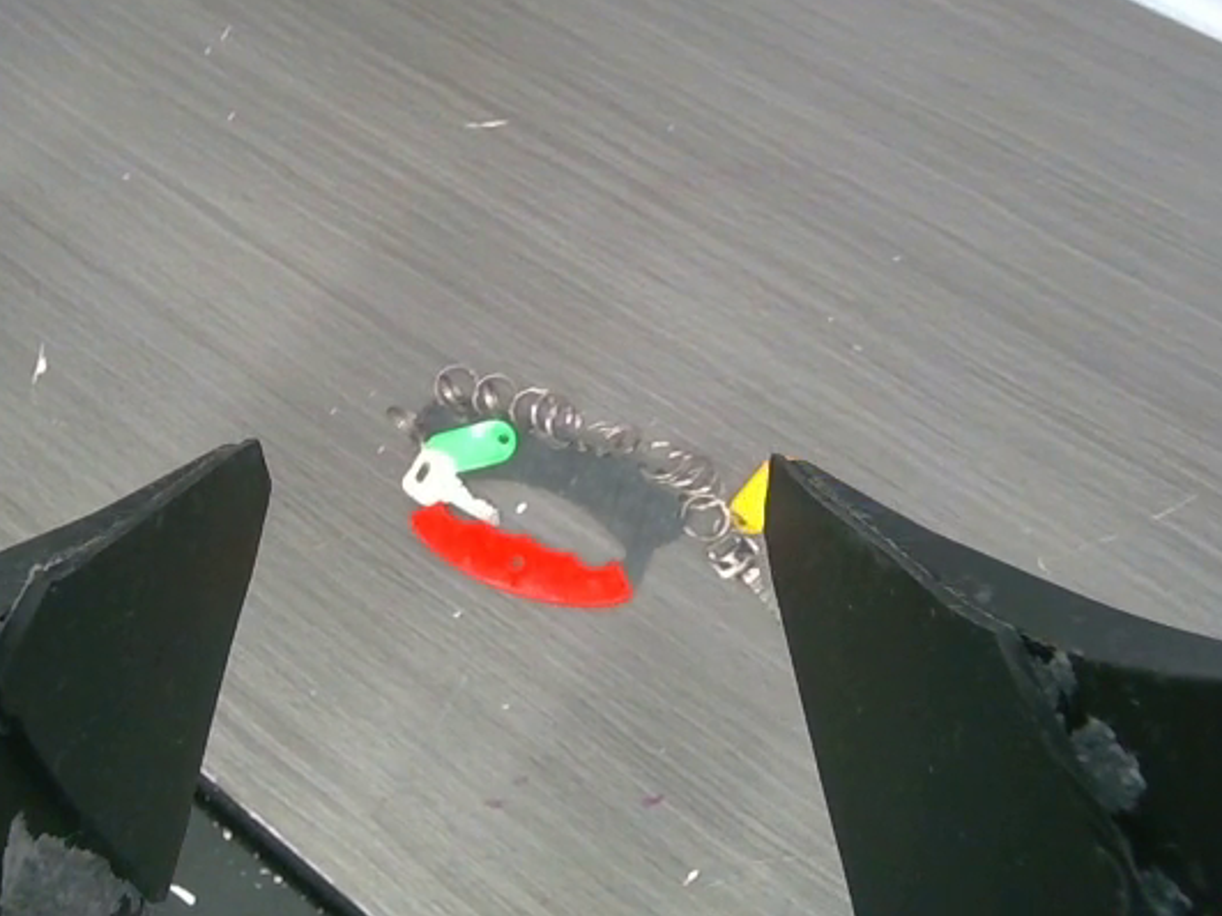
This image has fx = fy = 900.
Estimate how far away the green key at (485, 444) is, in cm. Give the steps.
Actual span ≈ 3.7 cm
Endpoints: (445, 454), (514, 437)
Span in the image = √((514 − 445)² + (454 − 437)²) = 71 px
Distance from the camera = focal length × actual span / span in the image = 900 × 3.7 / 71 = 46.9 cm
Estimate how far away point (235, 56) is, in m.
0.571
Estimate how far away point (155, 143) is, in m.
0.547
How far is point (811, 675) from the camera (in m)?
0.126
